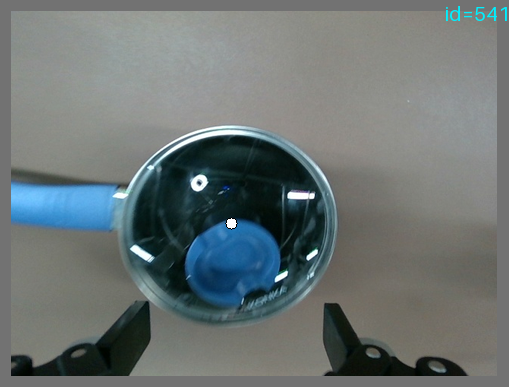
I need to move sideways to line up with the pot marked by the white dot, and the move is 8 millimeters to the left.
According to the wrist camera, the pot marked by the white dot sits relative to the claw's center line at 39 millimeters up.
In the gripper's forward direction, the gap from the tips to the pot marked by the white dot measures 51 millimeters.
